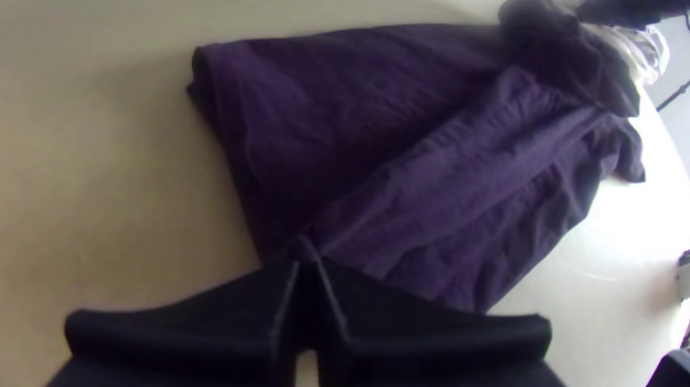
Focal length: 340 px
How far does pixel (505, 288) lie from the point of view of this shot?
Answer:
8.7 inches or so.
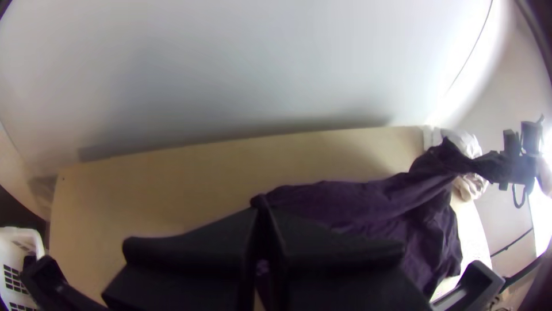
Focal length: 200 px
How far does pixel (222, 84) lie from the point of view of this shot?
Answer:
15.3 inches or so.
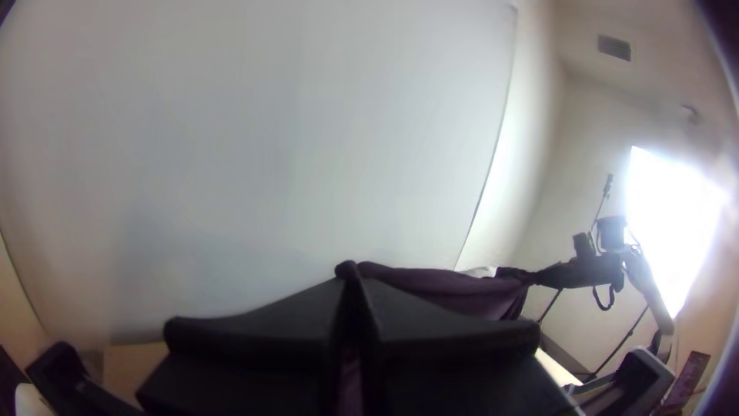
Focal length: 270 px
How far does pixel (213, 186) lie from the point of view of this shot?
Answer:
21.5 inches or so.
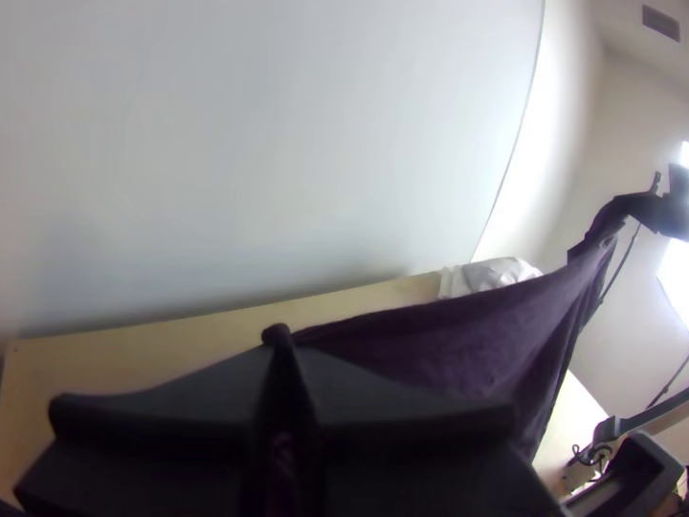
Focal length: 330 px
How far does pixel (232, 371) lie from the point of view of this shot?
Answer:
2.6 inches or so.
